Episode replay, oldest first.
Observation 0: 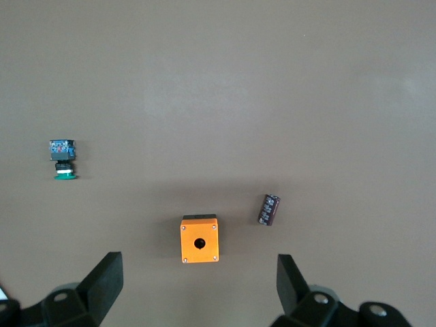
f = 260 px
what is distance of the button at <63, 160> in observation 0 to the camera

About 516 mm.

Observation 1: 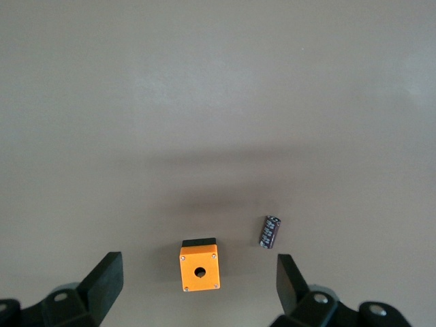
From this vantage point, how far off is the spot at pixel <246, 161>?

About 533 mm.

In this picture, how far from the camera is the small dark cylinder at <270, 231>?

About 539 mm.

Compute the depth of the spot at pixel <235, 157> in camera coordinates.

About 531 mm.

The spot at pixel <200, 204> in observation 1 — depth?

About 545 mm.

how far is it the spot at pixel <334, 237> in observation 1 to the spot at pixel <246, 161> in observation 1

About 262 mm.

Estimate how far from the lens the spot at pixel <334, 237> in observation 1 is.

About 575 mm.

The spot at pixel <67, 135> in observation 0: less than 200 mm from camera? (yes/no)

No.

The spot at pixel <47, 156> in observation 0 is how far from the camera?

About 537 mm.

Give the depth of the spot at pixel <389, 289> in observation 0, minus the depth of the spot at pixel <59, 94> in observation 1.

125 mm.

